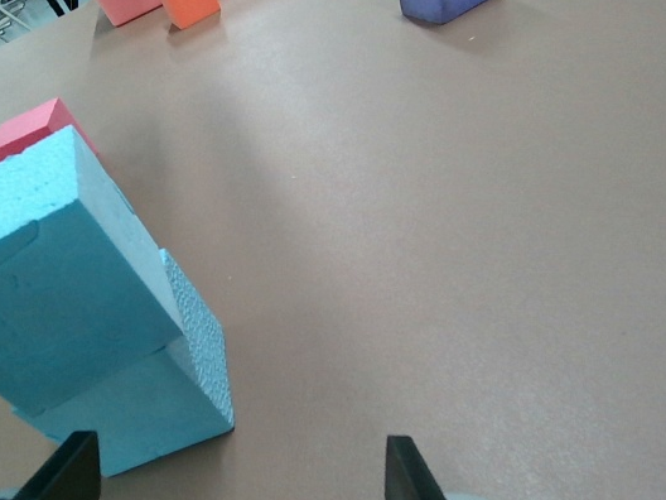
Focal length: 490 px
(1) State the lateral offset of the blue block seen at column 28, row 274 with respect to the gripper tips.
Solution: 0.058 meters to the left
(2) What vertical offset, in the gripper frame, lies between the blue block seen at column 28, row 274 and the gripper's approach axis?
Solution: 0.061 meters up
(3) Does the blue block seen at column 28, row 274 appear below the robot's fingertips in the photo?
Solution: no
